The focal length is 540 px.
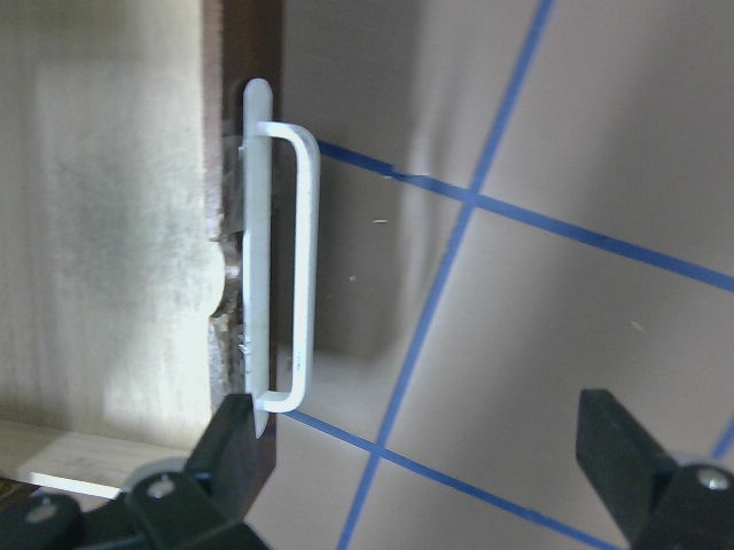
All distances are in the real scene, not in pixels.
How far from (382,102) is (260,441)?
0.25 metres

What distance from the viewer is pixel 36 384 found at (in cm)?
39.0

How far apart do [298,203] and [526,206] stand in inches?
7.22

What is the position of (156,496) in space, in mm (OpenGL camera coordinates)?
(-39, -40, -96)

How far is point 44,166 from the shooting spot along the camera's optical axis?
345 mm

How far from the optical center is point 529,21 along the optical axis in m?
0.36

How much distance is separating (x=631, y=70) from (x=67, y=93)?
0.36 meters

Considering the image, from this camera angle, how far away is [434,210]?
1.340ft

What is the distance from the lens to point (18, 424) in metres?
0.40

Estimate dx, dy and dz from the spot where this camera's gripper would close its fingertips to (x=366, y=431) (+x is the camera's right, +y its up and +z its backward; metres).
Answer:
(-0.020, -0.101, -0.313)

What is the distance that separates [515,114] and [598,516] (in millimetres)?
324

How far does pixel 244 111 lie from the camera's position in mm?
266

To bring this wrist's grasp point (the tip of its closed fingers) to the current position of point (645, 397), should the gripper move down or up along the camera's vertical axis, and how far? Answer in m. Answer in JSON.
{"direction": "down", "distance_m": 0.054}

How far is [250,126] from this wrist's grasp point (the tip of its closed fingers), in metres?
0.17

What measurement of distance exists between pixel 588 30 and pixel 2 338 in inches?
18.05

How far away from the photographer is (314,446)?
491 mm

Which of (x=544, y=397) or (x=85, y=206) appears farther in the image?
(x=544, y=397)

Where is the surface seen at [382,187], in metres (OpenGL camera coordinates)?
(0.005, 0.066, -0.415)

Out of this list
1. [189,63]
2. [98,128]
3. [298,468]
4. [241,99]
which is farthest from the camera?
[298,468]

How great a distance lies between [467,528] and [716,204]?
327mm

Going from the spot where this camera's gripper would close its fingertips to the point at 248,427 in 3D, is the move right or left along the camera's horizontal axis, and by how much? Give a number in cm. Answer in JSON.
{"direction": "left", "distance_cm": 4.4}

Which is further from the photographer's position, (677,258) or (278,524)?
(278,524)

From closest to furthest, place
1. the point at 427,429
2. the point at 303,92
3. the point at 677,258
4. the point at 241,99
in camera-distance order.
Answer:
the point at 241,99 → the point at 677,258 → the point at 303,92 → the point at 427,429

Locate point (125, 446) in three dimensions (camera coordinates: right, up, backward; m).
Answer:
(-0.177, -0.123, -0.378)

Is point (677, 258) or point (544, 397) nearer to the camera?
point (677, 258)

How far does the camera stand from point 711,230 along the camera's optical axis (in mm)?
359

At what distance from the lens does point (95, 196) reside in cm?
34.3
